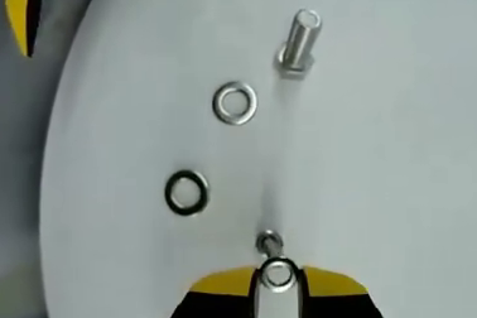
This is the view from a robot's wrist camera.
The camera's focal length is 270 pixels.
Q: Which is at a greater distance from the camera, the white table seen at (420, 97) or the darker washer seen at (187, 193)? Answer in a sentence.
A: Of the white table seen at (420, 97) and the darker washer seen at (187, 193), the more distant from the viewpoint is the white table.
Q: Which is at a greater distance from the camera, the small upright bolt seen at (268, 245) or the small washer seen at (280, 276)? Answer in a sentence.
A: Of the small upright bolt seen at (268, 245) and the small washer seen at (280, 276), the more distant from the viewpoint is the small upright bolt.
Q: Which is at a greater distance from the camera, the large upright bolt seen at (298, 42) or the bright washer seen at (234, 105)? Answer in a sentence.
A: Of the large upright bolt seen at (298, 42) and the bright washer seen at (234, 105), the more distant from the viewpoint is the bright washer.
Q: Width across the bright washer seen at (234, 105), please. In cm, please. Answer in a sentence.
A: In reality, the bright washer seen at (234, 105) is 3.6 centimetres wide.
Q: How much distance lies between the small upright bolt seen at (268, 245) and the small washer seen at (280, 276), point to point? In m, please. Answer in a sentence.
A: The distance separating the small upright bolt seen at (268, 245) and the small washer seen at (280, 276) is roughly 0.070 metres.
